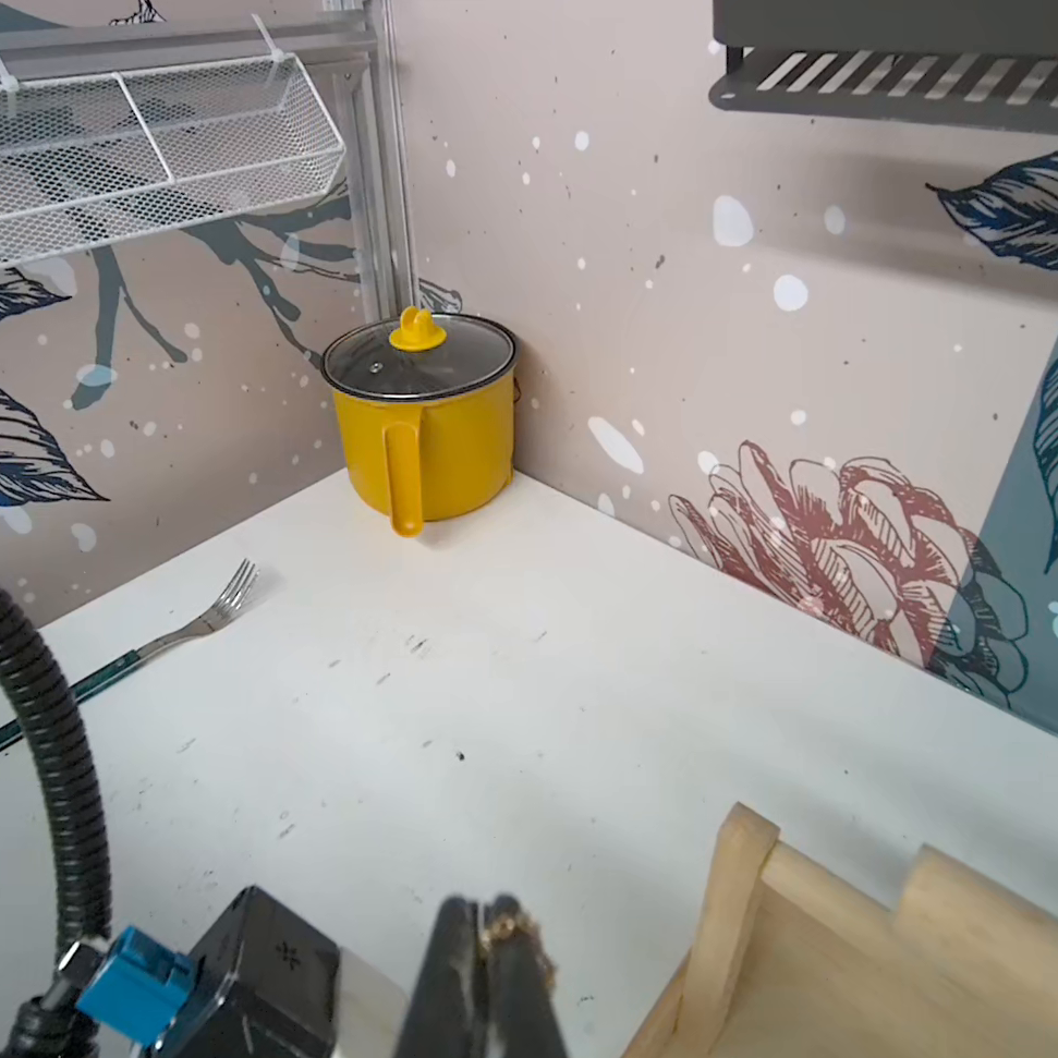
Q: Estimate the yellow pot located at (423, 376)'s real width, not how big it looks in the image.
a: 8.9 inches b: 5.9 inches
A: b
